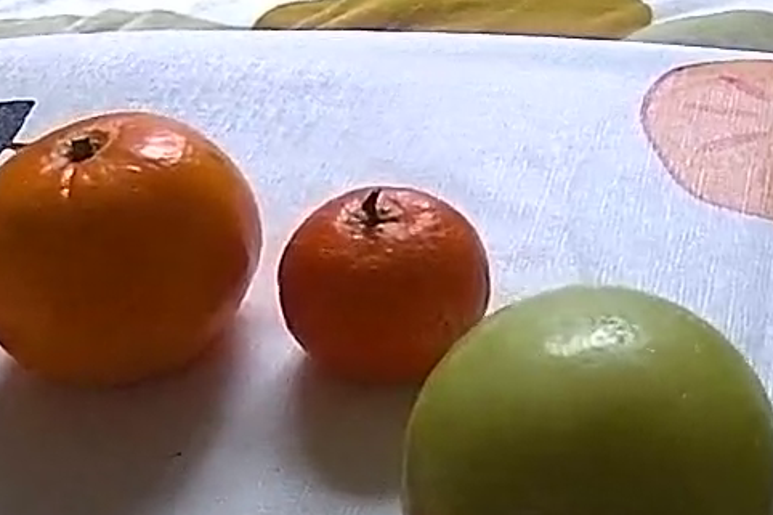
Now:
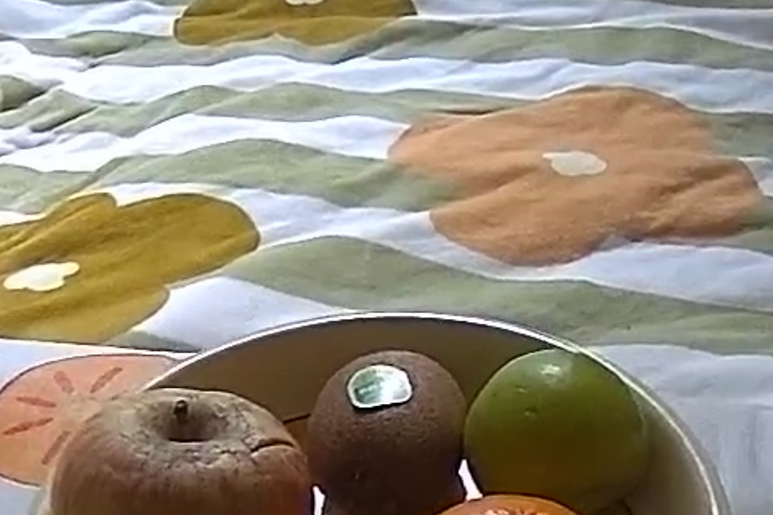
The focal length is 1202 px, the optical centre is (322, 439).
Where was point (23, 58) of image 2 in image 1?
out of view
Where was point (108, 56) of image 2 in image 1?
out of view
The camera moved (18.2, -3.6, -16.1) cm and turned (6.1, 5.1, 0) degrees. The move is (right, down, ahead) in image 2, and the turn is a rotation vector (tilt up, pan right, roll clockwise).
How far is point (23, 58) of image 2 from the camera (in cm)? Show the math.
Match in image 1: out of view, so can't triangulate
Estimated depth ~ 119.1 cm
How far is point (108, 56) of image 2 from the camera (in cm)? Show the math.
Match in image 1: out of view, so can't triangulate
Estimated depth ~ 119.8 cm
